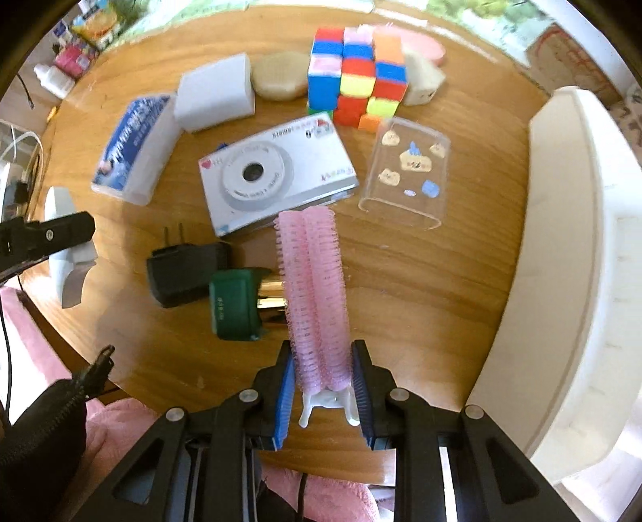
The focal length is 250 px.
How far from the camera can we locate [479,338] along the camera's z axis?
144mm

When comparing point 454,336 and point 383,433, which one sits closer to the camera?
point 383,433

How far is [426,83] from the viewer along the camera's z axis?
0.136 meters

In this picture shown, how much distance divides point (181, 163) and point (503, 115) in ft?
0.923

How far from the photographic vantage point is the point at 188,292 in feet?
0.418

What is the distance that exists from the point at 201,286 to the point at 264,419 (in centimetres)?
8.7

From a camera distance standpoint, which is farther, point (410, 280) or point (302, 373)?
point (410, 280)

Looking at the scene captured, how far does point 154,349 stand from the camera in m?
0.148

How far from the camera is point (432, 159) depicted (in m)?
0.125

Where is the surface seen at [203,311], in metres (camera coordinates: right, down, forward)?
(-0.078, 0.032, 0.149)

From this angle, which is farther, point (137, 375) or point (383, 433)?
point (137, 375)

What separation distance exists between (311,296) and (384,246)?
7.1cm

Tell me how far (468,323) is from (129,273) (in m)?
0.252

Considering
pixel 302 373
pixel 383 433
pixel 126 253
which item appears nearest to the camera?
pixel 383 433

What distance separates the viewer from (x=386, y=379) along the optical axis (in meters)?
0.081

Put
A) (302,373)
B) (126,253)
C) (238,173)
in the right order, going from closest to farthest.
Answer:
(302,373)
(238,173)
(126,253)

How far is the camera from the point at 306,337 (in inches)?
3.82

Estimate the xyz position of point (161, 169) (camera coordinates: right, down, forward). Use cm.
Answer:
(-11.8, -7.1, 14.9)

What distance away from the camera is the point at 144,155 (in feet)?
0.415

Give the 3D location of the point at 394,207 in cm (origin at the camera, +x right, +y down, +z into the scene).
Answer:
(4.6, -3.4, 15.2)

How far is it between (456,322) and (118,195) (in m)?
0.250

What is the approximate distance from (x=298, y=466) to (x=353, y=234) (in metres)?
0.173

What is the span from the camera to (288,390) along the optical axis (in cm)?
8.4
